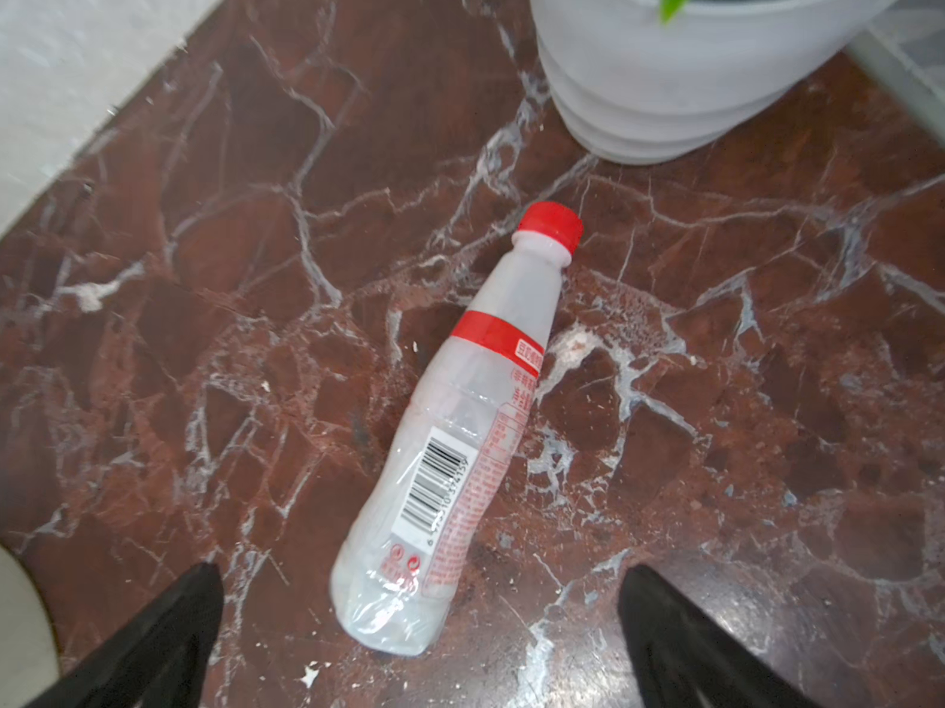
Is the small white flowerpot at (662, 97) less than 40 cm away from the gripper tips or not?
Yes
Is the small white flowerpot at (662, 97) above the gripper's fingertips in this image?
Yes
